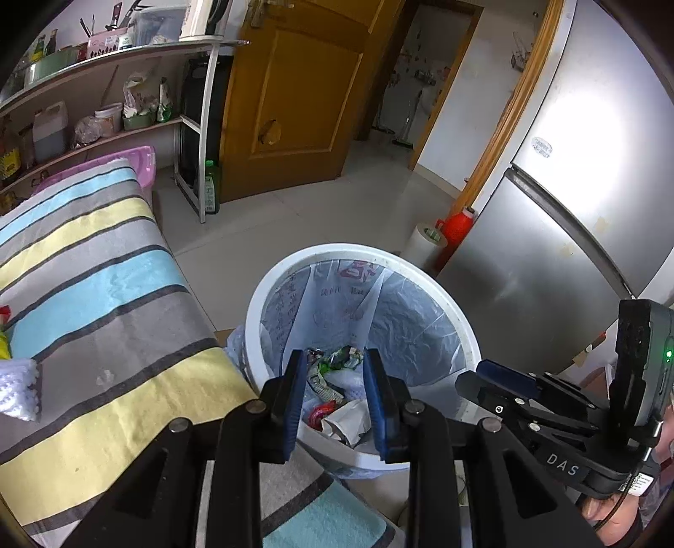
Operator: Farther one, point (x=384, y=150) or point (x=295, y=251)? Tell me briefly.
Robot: That's point (x=384, y=150).
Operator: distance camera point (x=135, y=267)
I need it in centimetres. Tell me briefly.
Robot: 15.4 centimetres.
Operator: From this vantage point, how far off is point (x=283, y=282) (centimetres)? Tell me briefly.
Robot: It's roughly 25.5 centimetres from the lens.
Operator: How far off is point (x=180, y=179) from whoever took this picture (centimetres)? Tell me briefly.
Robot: 102.3 centimetres or so.
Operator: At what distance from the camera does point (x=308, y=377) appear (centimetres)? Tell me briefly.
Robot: 36.6 centimetres from the camera.
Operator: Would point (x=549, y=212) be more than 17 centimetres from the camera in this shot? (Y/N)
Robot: Y
